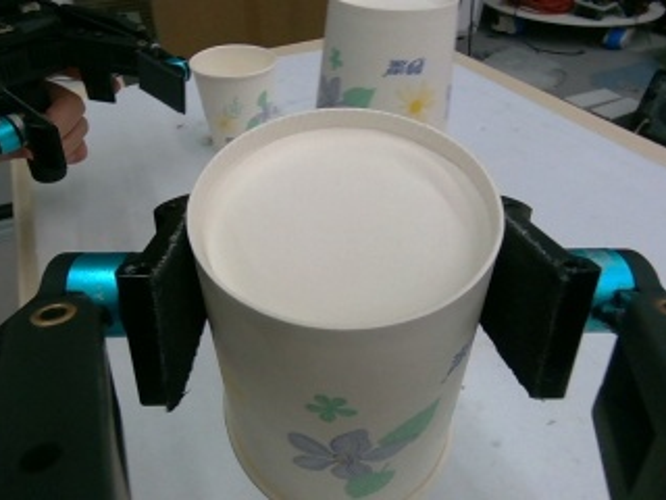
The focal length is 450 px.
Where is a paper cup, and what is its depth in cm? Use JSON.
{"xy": [388, 38], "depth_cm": 17.2}
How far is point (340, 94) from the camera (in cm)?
19.1
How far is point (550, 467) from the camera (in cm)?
21.0
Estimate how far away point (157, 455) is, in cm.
21.7
